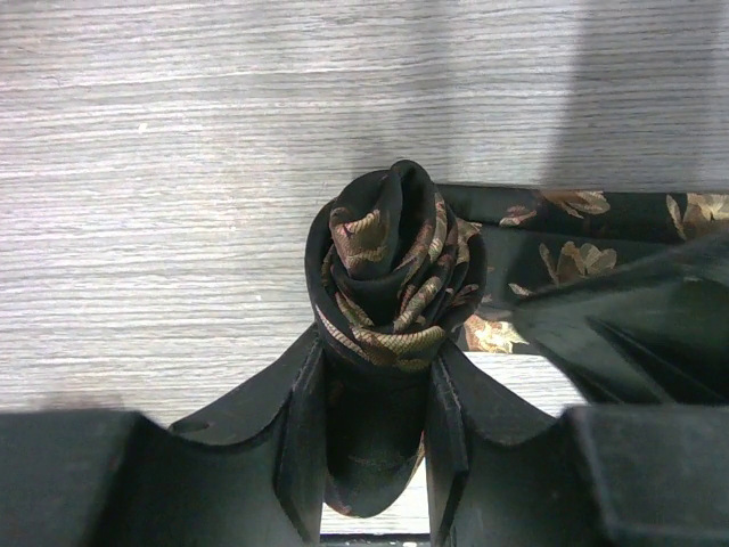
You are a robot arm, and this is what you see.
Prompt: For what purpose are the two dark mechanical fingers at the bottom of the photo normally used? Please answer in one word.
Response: Gripping

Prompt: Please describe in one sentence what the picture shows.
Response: Two dark gripper fingers are positioned around a bundled piece of black fabric with a gold and brown floral pattern, which lies on a grey wood-grain surface.

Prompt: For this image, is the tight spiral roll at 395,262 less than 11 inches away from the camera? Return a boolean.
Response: True

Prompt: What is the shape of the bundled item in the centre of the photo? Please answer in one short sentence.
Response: It is an elongated, rounded bundle with twisted folds at its upper end.

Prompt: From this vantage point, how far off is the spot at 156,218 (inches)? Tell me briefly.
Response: Depth: 7.3 inches.

